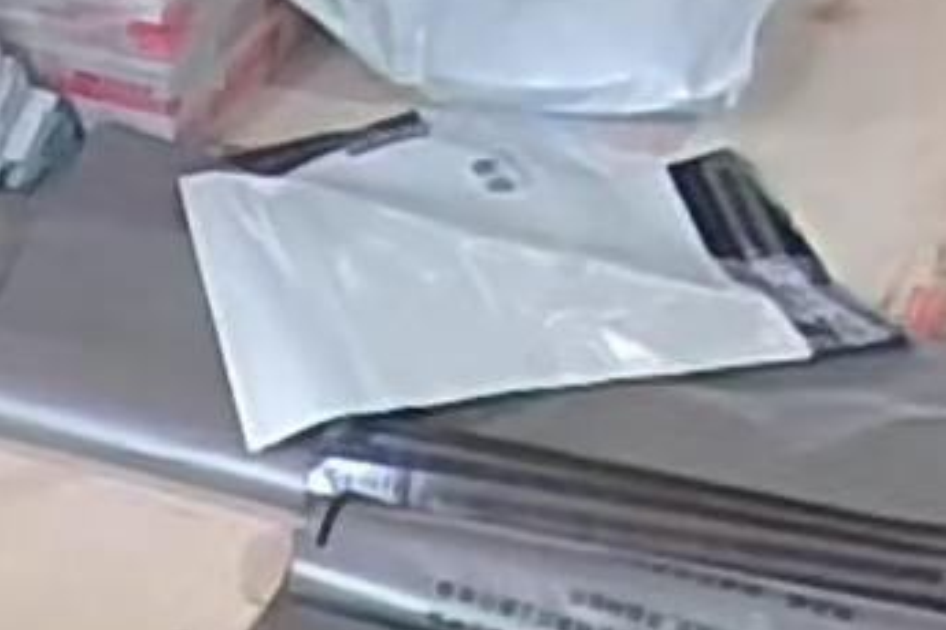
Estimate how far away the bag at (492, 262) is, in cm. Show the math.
Endpoints: (238, 425), (881, 321)
True size ≈ 30.9 cm
Size in pixels = √((881 - 238)² + (425 - 321)²) = 651 px
Focal length ≈ 2090 px
Depth = focal length × true size / size in pixels = 2090 × 30.9 / 651 = 99.2 cm
